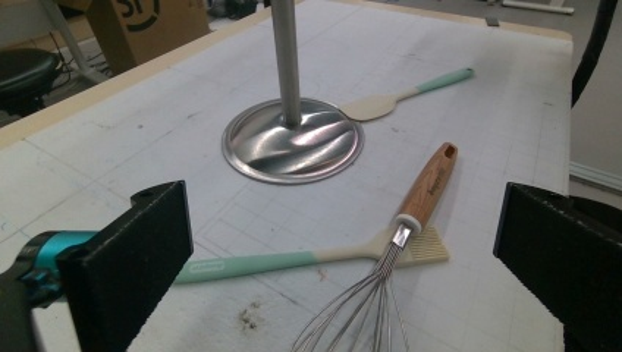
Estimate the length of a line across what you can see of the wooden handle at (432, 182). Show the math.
Real size ≈ 2.1 cm
Edge pixels: (420, 176), (443, 188)
Size in pixels = √((443 - 420)² + (188 - 176)²) = 26 px
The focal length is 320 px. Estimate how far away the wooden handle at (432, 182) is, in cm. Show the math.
Depth = focal length × real size / size in pixels = 320 × 2.1 / 26 = 25.8 cm
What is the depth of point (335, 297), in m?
0.208
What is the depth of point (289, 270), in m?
0.222
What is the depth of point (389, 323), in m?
0.195
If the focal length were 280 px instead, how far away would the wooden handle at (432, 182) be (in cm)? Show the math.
Depth = focal length × real size / size in pixels = 280 × 2.1 / 26 = 22.6 cm
